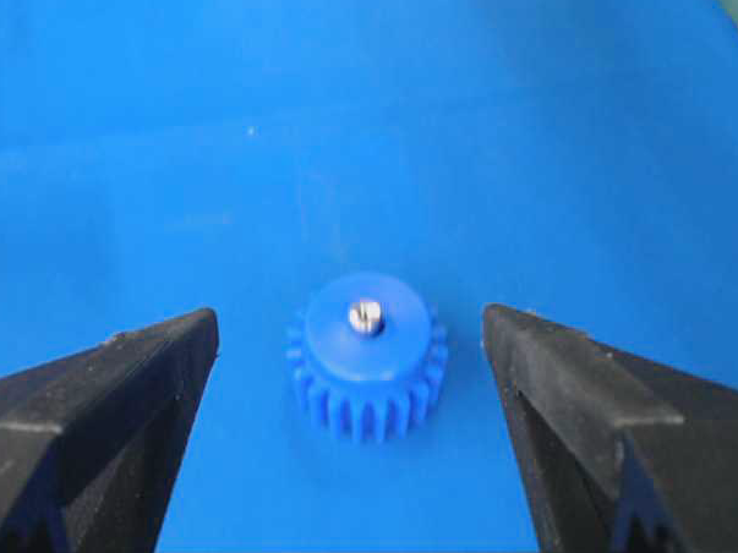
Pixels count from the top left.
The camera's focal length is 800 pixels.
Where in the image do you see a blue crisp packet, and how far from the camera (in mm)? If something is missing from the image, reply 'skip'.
skip
How far from the camera would you say the surface at (302, 489) is? A rough figure will do. Reply in plain English.
310 mm or so.
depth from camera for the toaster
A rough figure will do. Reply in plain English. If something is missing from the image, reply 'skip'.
skip
The gear is how far from the camera? A rough figure will do. Reply in plain English. If something is missing from the image, reply 'skip'.
Estimated at 295 mm.
